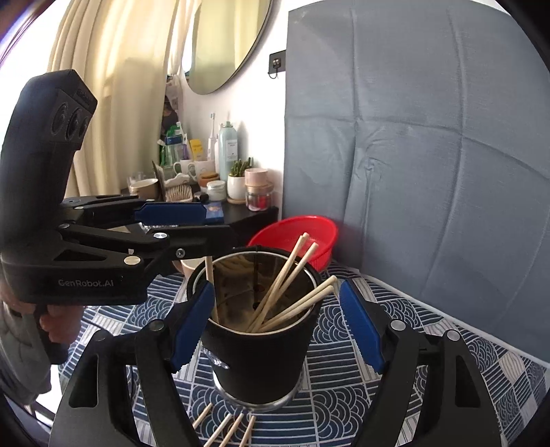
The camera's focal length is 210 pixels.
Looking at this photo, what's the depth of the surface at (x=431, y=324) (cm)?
I'd say 27.6 cm.
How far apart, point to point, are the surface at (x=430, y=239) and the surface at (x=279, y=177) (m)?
Around 0.372 m.
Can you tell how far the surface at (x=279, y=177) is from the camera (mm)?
Roughly 522 mm from the viewpoint.
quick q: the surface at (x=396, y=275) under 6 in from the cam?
no
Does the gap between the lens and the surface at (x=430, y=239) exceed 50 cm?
no
